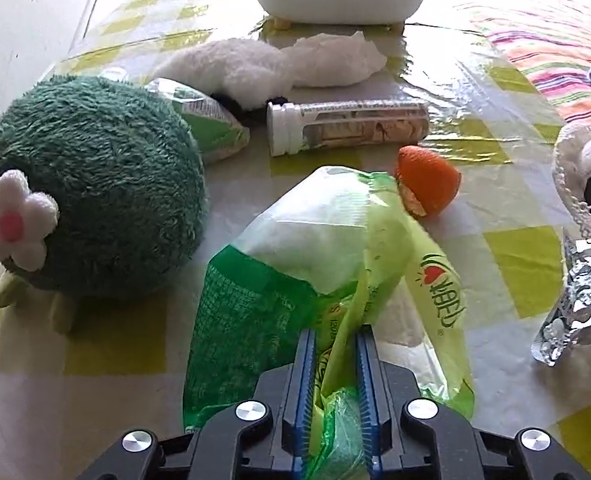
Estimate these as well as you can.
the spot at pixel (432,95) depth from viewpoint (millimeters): 281
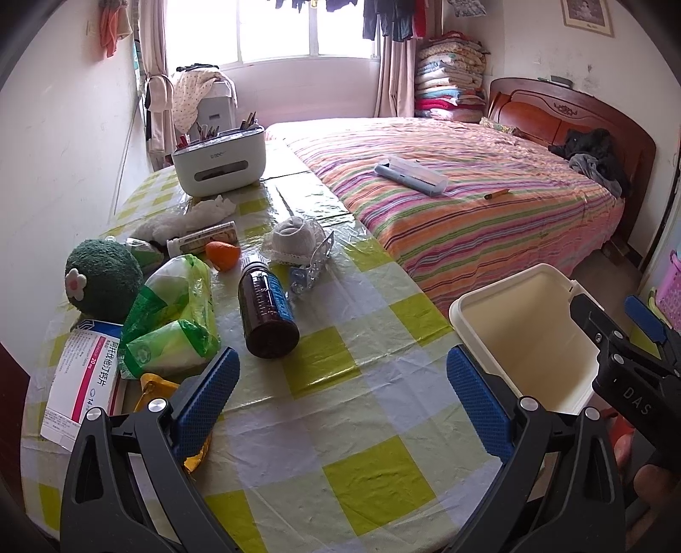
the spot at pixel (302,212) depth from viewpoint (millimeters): 408
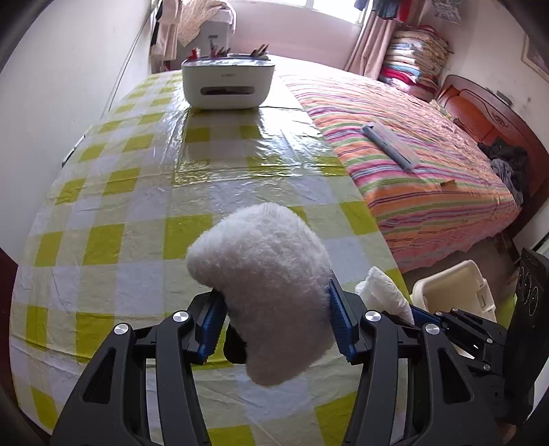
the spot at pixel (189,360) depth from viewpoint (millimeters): 60
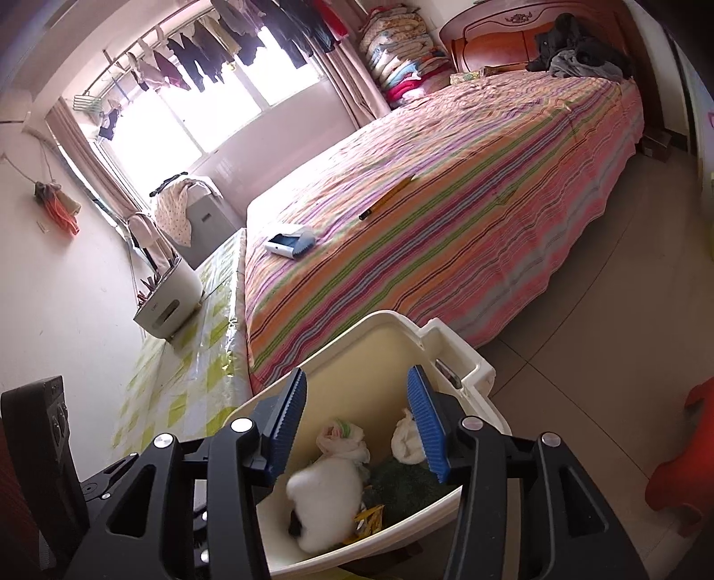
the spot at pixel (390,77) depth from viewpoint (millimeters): 1939
